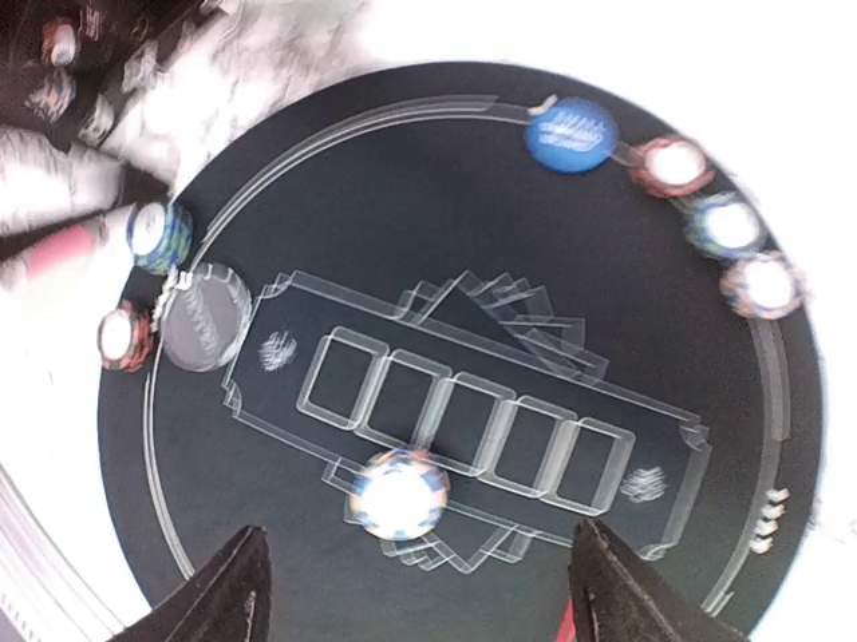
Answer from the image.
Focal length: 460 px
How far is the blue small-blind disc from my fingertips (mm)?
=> The fingertips are 258 mm from the blue small-blind disc.
